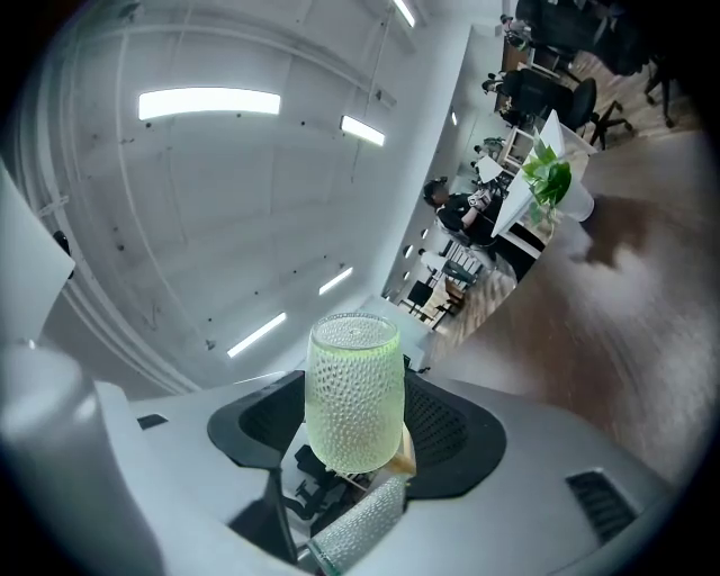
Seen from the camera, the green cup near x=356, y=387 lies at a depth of 0.08 m.
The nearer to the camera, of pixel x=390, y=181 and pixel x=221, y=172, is pixel x=221, y=172.
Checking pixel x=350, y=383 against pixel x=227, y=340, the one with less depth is pixel x=350, y=383.
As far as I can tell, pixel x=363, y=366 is 0.08 m from the camera.
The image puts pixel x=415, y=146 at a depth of 3.11 m.
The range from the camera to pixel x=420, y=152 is 3.14 m.
